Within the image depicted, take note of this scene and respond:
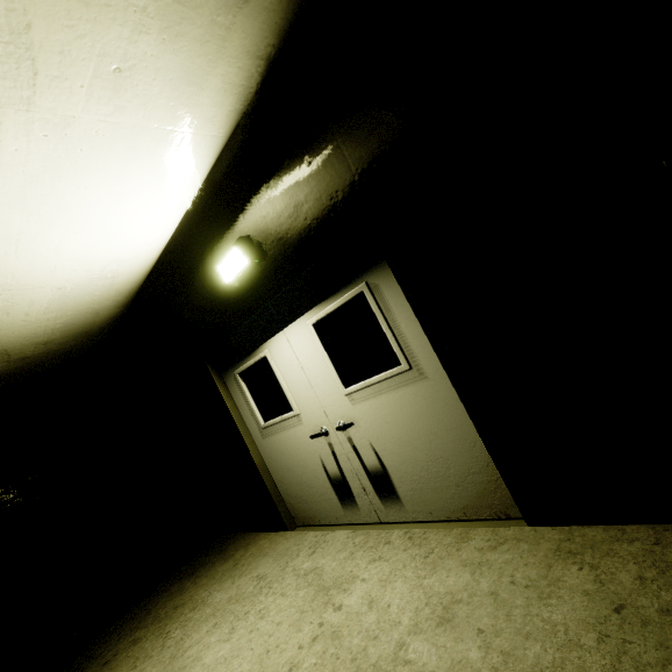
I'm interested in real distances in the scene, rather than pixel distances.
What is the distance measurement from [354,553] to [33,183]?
373 centimetres

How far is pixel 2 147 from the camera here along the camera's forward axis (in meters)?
2.01

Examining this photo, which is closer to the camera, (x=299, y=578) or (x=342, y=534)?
(x=299, y=578)

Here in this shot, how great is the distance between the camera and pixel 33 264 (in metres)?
3.06

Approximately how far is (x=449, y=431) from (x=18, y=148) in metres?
3.30

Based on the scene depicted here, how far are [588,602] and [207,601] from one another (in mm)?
3615

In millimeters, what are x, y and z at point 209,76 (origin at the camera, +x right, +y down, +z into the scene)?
(-756, -1557, 2236)

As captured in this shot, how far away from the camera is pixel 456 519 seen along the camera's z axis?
10.1 feet

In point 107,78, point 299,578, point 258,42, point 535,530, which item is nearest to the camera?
point 107,78

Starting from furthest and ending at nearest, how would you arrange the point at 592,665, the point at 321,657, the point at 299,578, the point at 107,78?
the point at 299,578 → the point at 321,657 → the point at 107,78 → the point at 592,665

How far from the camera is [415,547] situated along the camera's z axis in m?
2.99

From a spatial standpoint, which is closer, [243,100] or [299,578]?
[243,100]

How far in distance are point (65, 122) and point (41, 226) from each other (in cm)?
99

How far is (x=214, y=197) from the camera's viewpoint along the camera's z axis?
345 cm

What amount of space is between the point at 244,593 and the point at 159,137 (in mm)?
4049

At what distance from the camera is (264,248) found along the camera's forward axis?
3459mm

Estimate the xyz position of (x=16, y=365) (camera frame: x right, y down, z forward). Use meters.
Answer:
(-4.18, 0.39, 4.82)

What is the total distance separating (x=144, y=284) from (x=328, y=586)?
12.3 feet

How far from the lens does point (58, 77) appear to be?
1.82 meters

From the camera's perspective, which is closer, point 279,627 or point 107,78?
point 107,78

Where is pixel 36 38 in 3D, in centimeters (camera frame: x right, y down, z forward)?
(-132, -131, 163)

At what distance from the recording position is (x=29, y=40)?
5.33 feet

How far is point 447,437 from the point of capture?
2921 millimetres
